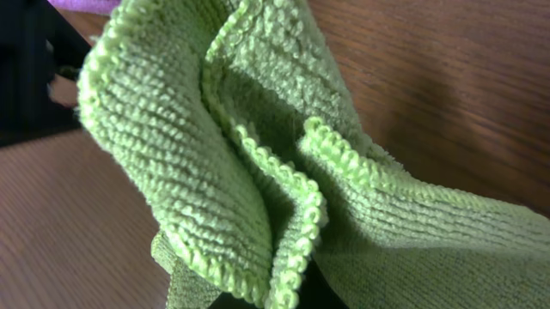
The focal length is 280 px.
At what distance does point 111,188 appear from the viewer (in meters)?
0.194

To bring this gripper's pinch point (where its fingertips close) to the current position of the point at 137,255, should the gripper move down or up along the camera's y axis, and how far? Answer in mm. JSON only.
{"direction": "down", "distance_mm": 29}

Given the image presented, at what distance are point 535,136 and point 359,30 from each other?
108mm

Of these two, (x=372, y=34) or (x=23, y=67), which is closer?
(x=23, y=67)

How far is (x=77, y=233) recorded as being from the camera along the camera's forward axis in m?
0.191

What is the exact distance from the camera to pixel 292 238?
7.8cm

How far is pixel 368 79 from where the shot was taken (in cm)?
16.4

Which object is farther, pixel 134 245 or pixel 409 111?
pixel 134 245

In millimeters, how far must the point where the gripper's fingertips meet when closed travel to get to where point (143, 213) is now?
121

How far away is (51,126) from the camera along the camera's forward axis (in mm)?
115

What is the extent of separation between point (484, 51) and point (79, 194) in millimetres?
274

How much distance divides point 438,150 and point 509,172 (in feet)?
0.102

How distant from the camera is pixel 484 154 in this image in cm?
13.6

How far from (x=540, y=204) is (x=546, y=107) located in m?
0.048

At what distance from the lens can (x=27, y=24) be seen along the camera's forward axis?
110 millimetres

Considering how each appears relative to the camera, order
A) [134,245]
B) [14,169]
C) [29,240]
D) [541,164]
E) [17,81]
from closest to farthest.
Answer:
[17,81]
[541,164]
[134,245]
[29,240]
[14,169]

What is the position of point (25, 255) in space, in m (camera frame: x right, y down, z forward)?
(-0.177, 0.073, 0.198)

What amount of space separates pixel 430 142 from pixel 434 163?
0.011 meters

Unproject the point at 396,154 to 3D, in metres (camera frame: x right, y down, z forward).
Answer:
(0.066, 0.001, 0.147)

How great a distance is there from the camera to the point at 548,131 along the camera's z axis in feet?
0.430

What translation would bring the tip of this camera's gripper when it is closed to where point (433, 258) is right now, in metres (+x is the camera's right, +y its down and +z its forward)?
(0.063, 0.006, 0.012)

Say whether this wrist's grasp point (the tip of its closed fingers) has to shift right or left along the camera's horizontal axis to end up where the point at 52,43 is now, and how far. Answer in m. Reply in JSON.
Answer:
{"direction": "left", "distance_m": 0.101}

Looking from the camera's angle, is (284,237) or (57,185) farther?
(57,185)

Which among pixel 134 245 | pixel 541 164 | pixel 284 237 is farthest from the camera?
pixel 134 245

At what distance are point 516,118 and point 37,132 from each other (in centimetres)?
21.7

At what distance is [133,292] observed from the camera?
0.548ft

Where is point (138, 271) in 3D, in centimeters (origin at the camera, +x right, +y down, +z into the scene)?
(-8.2, 7.3, 17.0)
